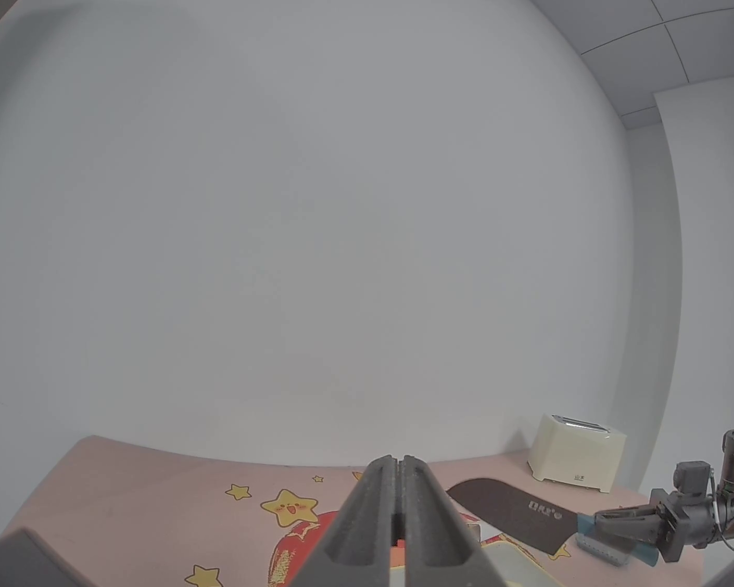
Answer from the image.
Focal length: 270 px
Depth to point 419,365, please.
approx. 53.5 centimeters
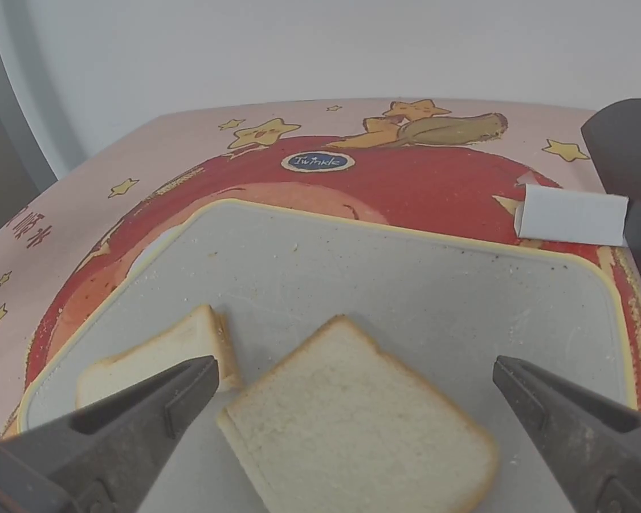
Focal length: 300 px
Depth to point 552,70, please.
approx. 22.9 centimeters
